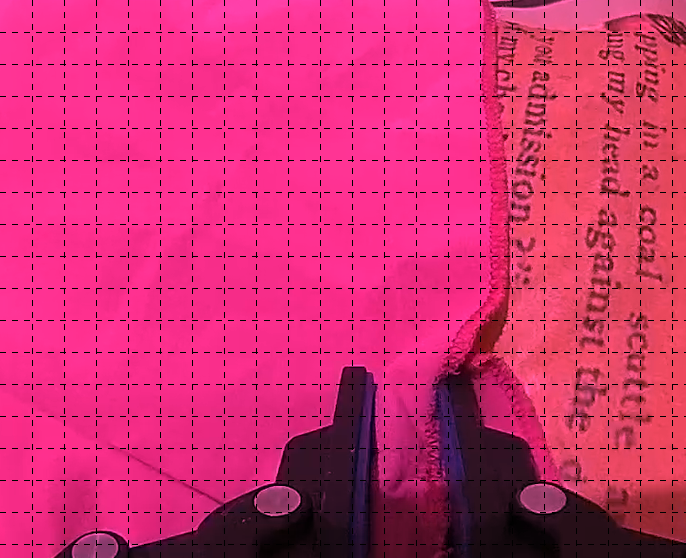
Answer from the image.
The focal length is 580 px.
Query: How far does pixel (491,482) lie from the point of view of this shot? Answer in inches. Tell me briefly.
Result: Roughly 3.3 inches.
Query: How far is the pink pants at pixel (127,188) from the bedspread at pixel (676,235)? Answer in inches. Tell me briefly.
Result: Somewhere around 5.4 inches.
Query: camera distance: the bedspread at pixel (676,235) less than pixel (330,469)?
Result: no
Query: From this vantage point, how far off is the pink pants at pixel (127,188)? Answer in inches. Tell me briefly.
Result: About 5.4 inches from the camera.
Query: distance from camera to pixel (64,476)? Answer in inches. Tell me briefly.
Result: Maybe 4.2 inches.
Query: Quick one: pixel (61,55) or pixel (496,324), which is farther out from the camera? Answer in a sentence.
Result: My answer is pixel (61,55).
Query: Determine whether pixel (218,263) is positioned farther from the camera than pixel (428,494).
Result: yes
